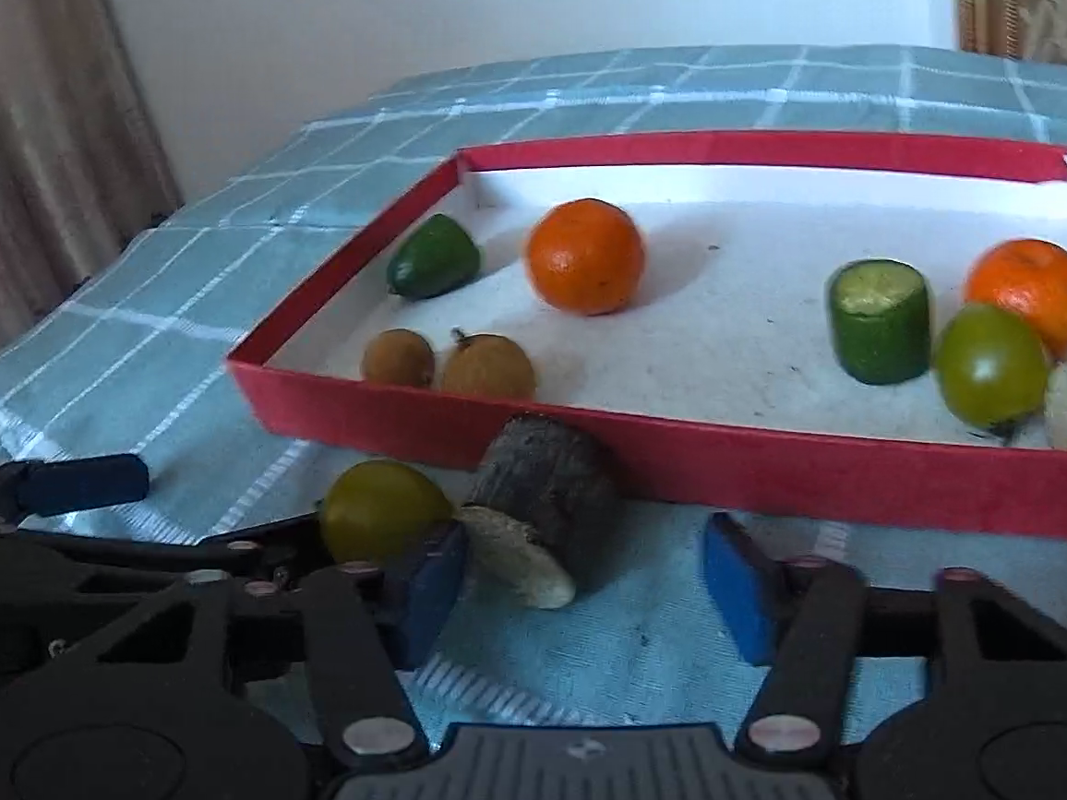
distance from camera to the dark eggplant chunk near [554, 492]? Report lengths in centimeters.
Roughly 15.4 cm from the viewpoint.

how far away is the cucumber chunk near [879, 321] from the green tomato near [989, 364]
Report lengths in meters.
The distance is about 0.035 m.

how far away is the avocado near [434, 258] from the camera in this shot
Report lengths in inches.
Depth: 10.8 in.

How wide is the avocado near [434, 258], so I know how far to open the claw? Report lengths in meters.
I'd put it at 0.040 m.

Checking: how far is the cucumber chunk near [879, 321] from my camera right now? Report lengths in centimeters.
Approximately 18.2 cm.

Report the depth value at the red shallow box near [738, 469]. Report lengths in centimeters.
Somewhere near 15.8 cm.

